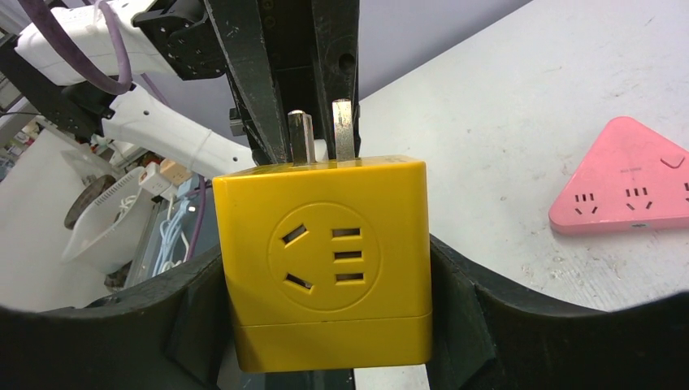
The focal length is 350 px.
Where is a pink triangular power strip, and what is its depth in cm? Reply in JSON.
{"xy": [626, 184], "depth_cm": 34.0}
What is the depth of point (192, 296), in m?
0.08
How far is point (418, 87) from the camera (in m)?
0.66
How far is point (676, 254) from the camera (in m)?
0.32
